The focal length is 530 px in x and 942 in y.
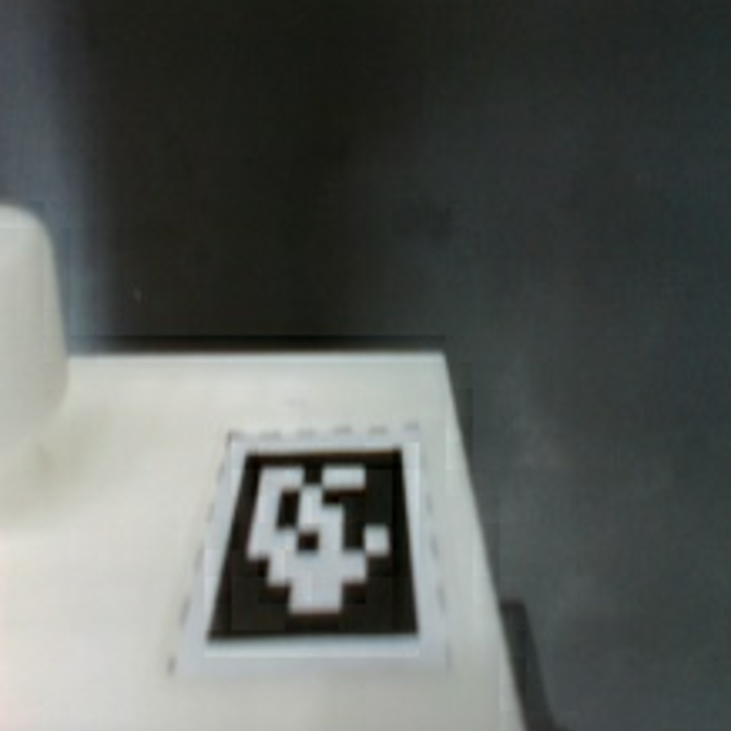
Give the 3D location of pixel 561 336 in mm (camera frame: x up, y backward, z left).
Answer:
(4, -138, -51)

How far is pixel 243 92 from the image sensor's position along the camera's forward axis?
124mm

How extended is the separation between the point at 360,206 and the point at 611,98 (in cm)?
6.1

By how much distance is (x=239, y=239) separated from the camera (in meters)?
0.131

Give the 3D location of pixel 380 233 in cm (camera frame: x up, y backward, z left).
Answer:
(1.9, -13.1, -0.4)

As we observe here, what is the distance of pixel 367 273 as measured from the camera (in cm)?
13.4

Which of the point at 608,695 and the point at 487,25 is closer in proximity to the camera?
the point at 487,25

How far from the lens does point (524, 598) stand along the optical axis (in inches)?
6.09

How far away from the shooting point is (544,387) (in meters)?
0.141

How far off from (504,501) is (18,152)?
0.133 metres

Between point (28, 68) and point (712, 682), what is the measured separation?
0.210 m

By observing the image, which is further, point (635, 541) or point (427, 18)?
point (635, 541)

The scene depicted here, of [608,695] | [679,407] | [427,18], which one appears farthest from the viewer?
[608,695]

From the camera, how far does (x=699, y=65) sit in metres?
0.123

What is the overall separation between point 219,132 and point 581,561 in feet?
0.388

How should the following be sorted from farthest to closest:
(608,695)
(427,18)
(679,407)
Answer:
(608,695), (679,407), (427,18)

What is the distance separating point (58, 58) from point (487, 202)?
102mm

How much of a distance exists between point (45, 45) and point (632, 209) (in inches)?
5.54

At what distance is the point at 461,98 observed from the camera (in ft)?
0.409

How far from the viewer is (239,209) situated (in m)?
0.130

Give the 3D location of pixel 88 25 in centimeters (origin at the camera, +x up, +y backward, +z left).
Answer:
(4.3, -12.1, 6.3)

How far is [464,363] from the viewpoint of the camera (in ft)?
0.456
